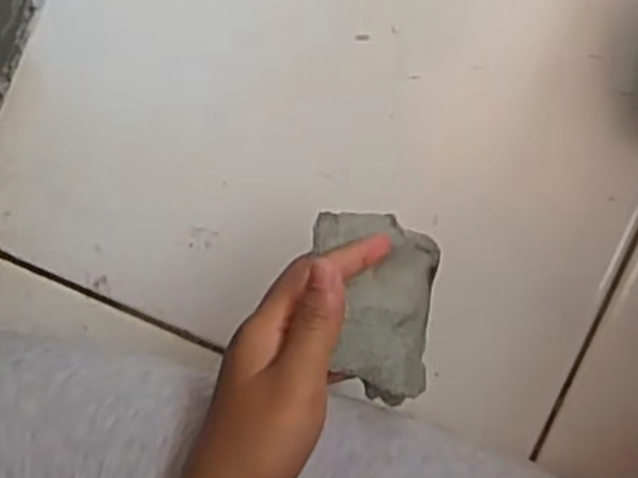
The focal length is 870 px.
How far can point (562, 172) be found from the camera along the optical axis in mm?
539

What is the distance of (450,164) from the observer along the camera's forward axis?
0.546 m

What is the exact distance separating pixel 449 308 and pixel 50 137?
0.277 metres

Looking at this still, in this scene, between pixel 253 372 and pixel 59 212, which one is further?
pixel 59 212

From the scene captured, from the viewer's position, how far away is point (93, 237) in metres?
0.571

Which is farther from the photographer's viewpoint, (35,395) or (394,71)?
(394,71)

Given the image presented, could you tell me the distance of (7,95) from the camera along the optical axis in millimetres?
570

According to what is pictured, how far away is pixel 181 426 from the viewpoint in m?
0.395

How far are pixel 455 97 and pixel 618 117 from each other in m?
0.102

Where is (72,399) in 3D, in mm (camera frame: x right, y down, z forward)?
(-109, 71, 389)

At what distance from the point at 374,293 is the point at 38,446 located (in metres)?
0.162

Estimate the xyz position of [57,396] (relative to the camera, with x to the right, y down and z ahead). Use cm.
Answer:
(-11.5, 7.0, 38.7)

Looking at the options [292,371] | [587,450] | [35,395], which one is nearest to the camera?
[292,371]

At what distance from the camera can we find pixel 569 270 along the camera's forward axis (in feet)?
1.775

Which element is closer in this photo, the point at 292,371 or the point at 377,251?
the point at 292,371

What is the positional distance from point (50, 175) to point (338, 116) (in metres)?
0.189

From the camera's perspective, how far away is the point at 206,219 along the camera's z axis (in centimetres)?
56.1

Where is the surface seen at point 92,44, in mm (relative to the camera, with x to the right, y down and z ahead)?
(-141, -122, 566)

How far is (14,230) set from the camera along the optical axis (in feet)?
1.886

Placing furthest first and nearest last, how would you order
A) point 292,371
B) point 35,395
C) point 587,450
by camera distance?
point 587,450, point 35,395, point 292,371

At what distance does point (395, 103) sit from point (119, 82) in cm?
17.4

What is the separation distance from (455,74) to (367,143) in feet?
0.226

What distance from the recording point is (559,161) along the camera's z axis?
538mm
